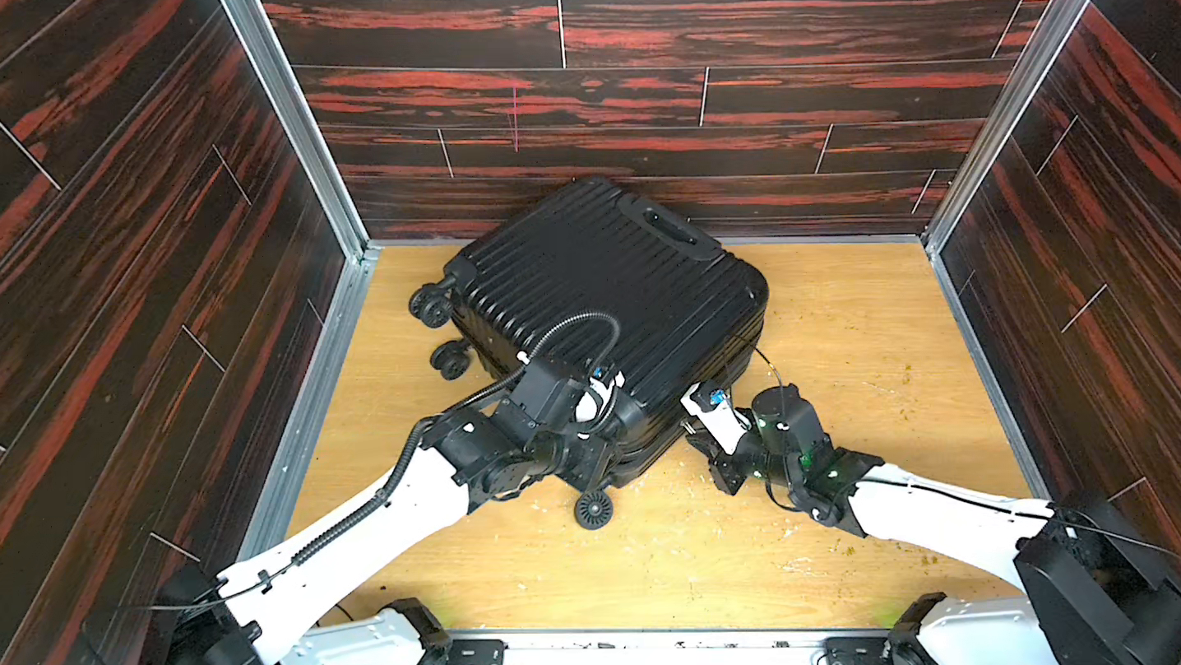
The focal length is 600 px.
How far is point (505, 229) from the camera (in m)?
0.953
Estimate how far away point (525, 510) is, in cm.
88.8
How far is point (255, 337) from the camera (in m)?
0.926
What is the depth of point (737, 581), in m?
0.829
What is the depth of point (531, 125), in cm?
103.7
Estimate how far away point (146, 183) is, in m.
0.715
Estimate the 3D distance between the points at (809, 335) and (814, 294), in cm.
9.2
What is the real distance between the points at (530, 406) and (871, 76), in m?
0.784
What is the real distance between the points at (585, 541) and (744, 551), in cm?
22.5
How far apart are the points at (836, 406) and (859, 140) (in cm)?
47.0
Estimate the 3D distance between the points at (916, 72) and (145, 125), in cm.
108.4
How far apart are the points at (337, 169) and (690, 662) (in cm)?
100.1
